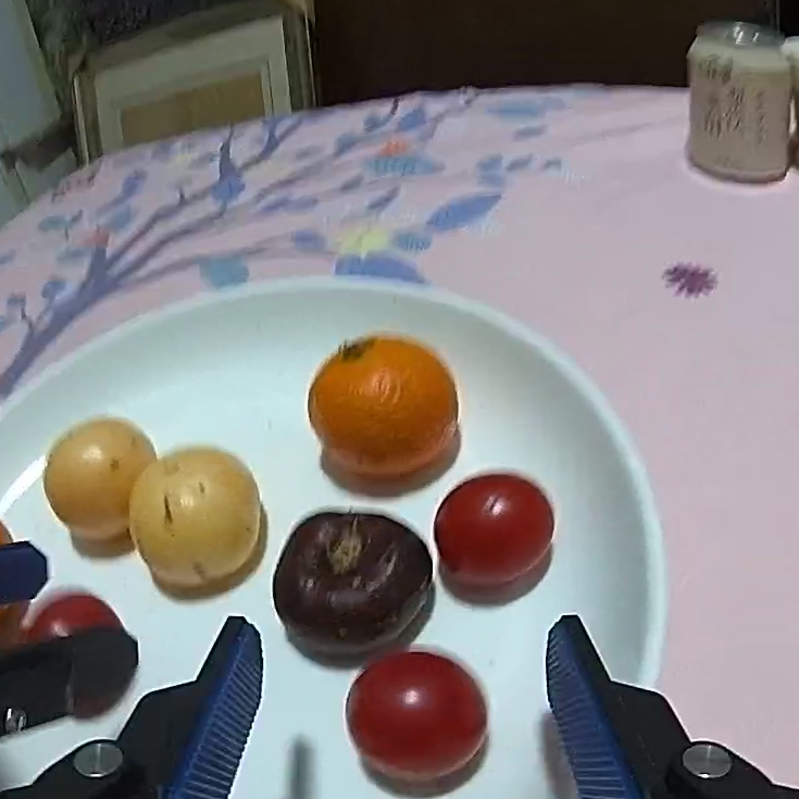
**Question:** If this image loads line by line from the top down, which of the dark brown fruit seen at <350, 573> or the red tomato seen at <416, 710> appears on screen first?
(1) the dark brown fruit
(2) the red tomato
**Answer:** 1

**Question:** Once the picture is rotated 180 degrees, which would have the smaller top-origin y pixel value, the dark brown fruit seen at <350, 573> or the red tomato seen at <416, 710>?
(1) the dark brown fruit
(2) the red tomato
**Answer:** 2

